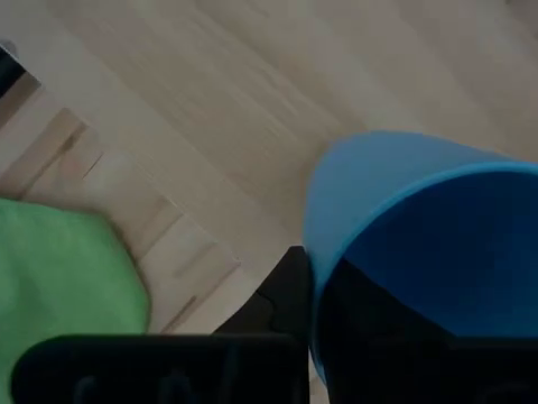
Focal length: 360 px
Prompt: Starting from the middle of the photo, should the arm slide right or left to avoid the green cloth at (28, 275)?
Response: right

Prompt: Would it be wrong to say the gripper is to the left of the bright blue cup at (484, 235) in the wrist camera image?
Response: no

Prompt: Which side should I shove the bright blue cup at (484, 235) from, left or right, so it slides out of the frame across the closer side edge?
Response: left

